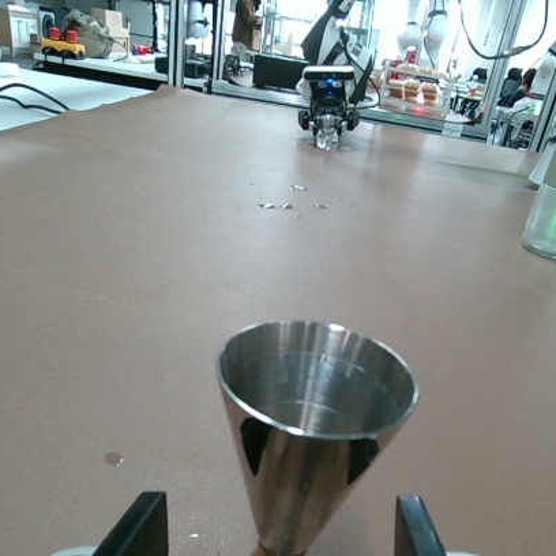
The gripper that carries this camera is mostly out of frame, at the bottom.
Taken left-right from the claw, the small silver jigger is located 0.012 meters to the right.
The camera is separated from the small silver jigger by 0.146 meters.
